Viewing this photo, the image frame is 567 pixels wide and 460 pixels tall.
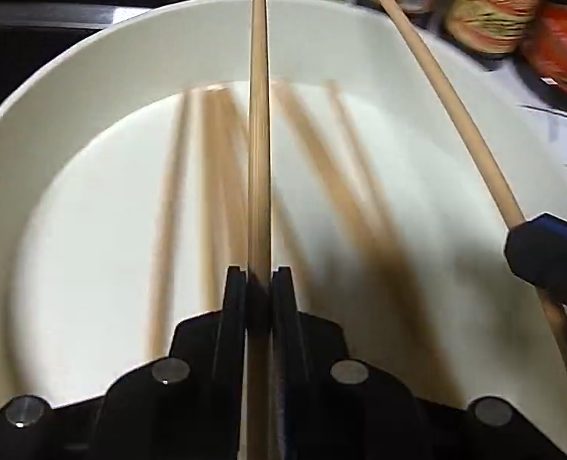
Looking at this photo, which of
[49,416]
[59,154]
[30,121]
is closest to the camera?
[49,416]

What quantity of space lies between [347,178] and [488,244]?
0.088 meters

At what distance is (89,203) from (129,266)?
0.133ft

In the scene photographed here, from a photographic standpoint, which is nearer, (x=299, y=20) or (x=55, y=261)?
(x=55, y=261)

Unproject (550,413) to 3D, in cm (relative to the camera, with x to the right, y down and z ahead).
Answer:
(12.2, 8.8, 17.9)

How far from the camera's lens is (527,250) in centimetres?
13.4

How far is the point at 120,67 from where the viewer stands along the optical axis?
218 mm

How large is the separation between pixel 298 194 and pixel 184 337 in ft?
0.498

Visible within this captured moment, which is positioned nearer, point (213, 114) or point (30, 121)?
point (30, 121)

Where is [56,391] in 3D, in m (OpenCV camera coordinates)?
(-0.099, 0.075, 0.182)

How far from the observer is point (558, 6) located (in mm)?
272

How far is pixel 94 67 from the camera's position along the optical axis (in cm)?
20.7

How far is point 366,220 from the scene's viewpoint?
23.7 centimetres

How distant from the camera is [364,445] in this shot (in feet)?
0.217

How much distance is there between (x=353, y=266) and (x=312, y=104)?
9.9cm

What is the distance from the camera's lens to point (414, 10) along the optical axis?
0.984 ft

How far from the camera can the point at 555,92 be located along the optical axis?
0.317m

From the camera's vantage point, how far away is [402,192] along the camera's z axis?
0.248 metres

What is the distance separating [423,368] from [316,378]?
5.61 inches

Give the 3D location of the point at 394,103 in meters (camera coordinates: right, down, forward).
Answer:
(0.066, -0.072, 0.262)

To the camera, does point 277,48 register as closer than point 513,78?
Yes

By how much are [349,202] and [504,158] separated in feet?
0.289

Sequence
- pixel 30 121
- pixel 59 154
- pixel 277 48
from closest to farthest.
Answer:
1. pixel 30 121
2. pixel 59 154
3. pixel 277 48
